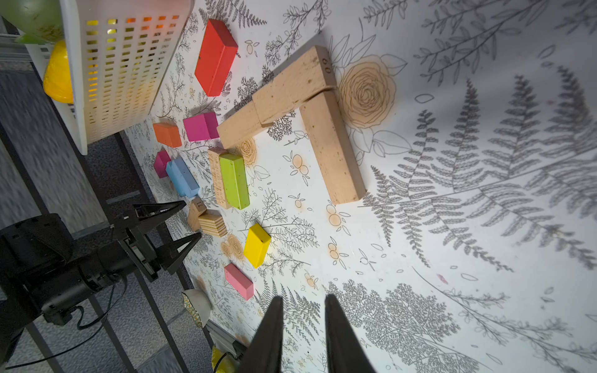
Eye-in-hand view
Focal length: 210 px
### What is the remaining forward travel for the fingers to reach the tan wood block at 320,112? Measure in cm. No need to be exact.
9cm.

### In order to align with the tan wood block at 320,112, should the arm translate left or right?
Right.

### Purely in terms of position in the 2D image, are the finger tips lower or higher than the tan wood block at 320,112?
Lower.

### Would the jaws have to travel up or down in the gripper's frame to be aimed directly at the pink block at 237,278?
Down.

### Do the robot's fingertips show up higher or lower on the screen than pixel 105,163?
Lower.

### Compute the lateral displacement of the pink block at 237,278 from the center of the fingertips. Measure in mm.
109mm to the left.

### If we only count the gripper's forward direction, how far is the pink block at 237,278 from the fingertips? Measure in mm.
185mm.

